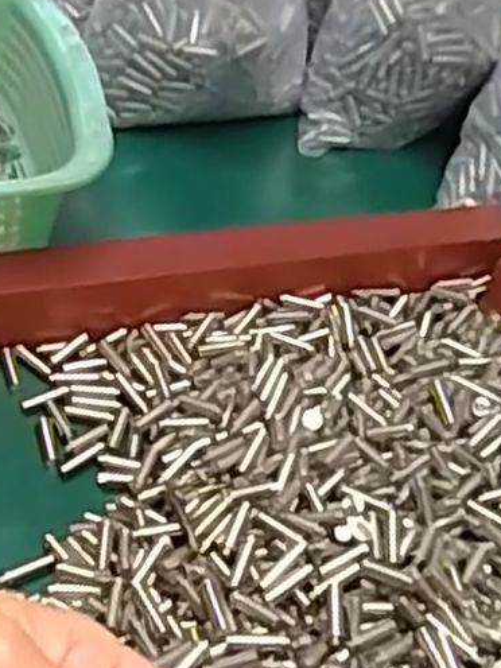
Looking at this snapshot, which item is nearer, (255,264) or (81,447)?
(81,447)

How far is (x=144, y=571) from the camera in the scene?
343 mm

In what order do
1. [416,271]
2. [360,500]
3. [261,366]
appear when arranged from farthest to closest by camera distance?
[416,271], [261,366], [360,500]

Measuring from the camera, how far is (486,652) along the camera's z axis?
34.4 cm

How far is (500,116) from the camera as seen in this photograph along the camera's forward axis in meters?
0.51

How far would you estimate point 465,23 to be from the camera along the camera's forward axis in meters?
0.53

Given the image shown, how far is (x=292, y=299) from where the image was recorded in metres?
0.46

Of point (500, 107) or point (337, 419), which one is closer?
point (337, 419)

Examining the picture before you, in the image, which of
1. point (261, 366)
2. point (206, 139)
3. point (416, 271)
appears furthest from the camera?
point (206, 139)

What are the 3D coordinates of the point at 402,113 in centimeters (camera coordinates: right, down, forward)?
(9.1, -13.3, 56.0)

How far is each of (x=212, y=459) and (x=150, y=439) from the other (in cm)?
3.0

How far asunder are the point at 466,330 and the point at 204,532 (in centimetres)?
17.9

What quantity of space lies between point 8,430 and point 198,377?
8.4 centimetres

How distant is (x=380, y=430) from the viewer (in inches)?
15.94

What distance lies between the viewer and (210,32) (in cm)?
50.0

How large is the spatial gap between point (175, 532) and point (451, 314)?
0.20 m

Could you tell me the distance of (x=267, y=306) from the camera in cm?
44.9

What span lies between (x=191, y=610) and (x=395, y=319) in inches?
7.34

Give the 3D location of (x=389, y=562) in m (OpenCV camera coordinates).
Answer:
(0.050, 0.082, 0.352)

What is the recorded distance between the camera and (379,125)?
0.57m

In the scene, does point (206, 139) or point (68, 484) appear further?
point (206, 139)

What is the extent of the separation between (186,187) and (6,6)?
149 mm

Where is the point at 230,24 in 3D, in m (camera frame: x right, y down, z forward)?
(-0.011, -0.171, 0.505)
